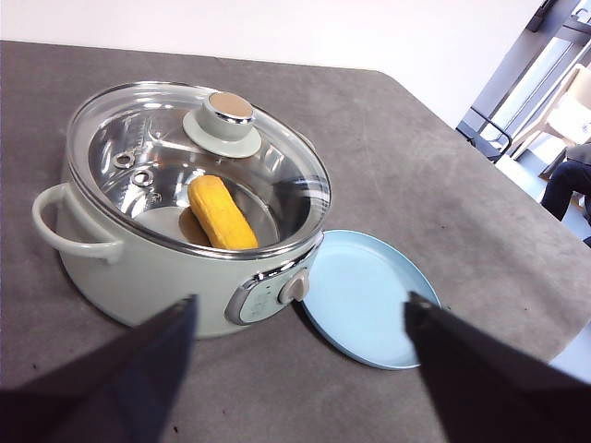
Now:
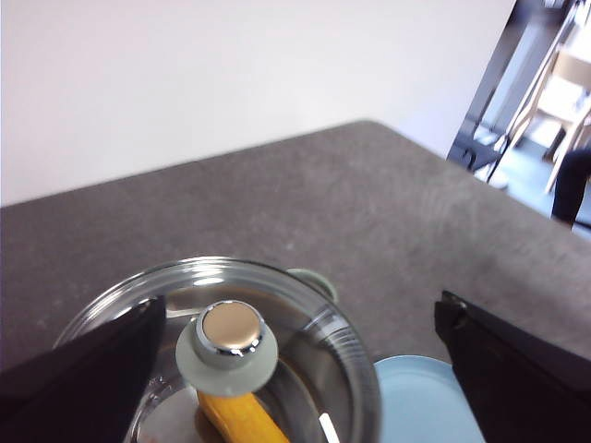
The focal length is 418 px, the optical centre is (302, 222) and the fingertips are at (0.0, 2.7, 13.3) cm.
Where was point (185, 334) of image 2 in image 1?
[192, 111]
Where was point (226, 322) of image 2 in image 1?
[227, 104]
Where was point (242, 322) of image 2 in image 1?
[238, 109]
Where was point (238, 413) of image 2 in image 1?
[218, 204]
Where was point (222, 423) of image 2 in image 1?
[203, 208]
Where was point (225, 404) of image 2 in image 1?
[208, 193]
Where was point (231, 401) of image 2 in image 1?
[212, 190]
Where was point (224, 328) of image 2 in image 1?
[225, 106]
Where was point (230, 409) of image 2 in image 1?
[211, 199]
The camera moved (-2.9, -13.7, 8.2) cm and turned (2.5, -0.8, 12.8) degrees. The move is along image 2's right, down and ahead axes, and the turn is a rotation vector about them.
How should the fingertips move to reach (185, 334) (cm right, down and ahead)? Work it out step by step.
Same point in image 1: (192, 111)
Lens distortion: small
Without the rotation = (192, 111) rotated by (-2.5, 0.8, -12.8) degrees = (180, 157)
Shift in y = 157 - 334 = -177 px
Pixels from centre = 157 - 222 = -65 px
Depth = (focal length × move down - pixels from centre × move ahead) / shift = (418 × (-13.7) - (-65) × 8.2) / (-177) = (-5726.6 - (-533)) / (-177) = -5193.6 / (-177) = 29.3 cm
Right of the camera = (x - centre x) × depth / focal length = (185 - 302) × 29.3 / 418 = -8.2 cm
Down from the camera = (y - centre y) × depth / focal length = (334 - 222) × 29.3 / 418 = 7.9 cm
From the fingertips = (right, down, depth) - fingertips = (-8.2, 7.9, 29.3) - (0.0, 2.7, 13.3) = (-8.2, 5.2, 16.0) cm
Is that point where the fingertips would close? no
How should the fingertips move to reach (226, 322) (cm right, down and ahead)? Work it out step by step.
Same point in image 1: (227, 104)
Lens distortion: small
Without the rotation = (227, 104) rotated by (-2.5, 0.8, -12.8) degrees = (212, 142)
Shift in y = 142 - 322 = -180 px
Pixels from centre = 142 - 222 = -80 px
Depth = (focal length × move down - pixels from centre × move ahead) / shift = (418 × (-13.7) - (-80) × 8.2) / (-180) = (-5726.6 - (-656)) / (-180) = -5070.6 / (-180) = 28.2 cm
Right of the camera = (x - centre x) × depth / focal length = (226 - 302) × 28.2 / 418 = -5.1 cm
Down from the camera = (y - centre y) × depth / focal length = (322 - 222) × 28.2 / 418 = 6.7 cm
From the fingertips = (right, down, depth) - fingertips = (-5.1, 6.7, 28.2) - (0.0, 2.7, 13.3) = (-5.1, 4.0, 14.9) cm
Is that point where the fingertips would close? no
